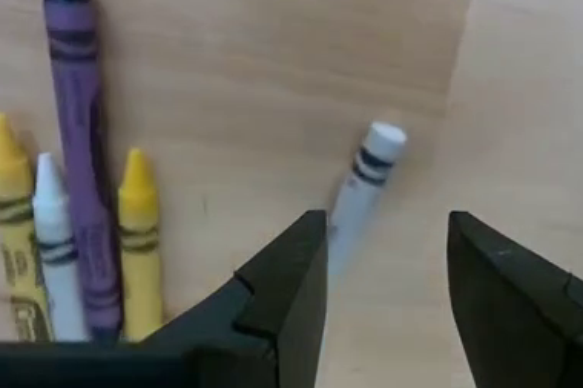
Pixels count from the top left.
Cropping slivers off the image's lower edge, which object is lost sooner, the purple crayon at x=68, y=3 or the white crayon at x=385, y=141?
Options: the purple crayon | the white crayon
the white crayon
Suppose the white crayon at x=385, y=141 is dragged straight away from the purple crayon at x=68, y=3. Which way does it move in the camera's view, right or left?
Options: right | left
right
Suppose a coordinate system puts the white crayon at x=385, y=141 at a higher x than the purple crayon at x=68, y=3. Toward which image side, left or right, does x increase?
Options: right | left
right
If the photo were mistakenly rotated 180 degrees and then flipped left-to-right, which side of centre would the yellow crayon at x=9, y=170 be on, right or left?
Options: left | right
left
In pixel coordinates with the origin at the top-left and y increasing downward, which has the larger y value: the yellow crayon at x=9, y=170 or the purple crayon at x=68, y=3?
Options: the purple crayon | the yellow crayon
the yellow crayon
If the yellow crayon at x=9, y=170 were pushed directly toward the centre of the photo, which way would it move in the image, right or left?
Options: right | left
right
